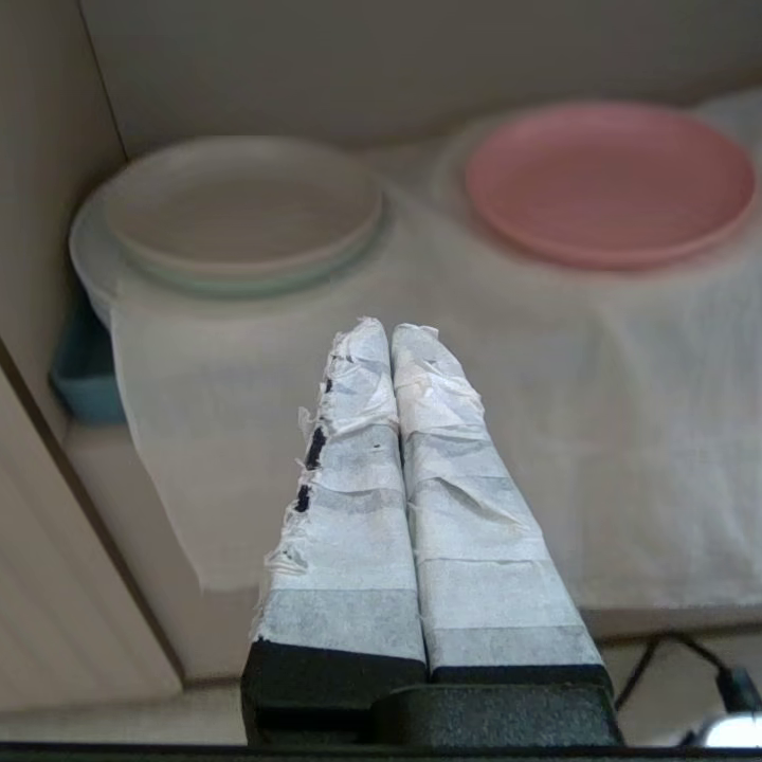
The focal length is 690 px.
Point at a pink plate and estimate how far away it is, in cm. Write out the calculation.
Position in the image: (614, 186)
Endpoints: (467, 185), (755, 185)
Size in pixels = 755 - 467 = 288 px
Physical size ≈ 19.5 cm
Distance = focal length · physical size / size in pixels = 690 · 19.5 / 288 = 46.7 cm
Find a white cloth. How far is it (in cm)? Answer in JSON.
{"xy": [746, 400], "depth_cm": 44.5}
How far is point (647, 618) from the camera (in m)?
0.649
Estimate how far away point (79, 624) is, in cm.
54.9
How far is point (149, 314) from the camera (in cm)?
42.9
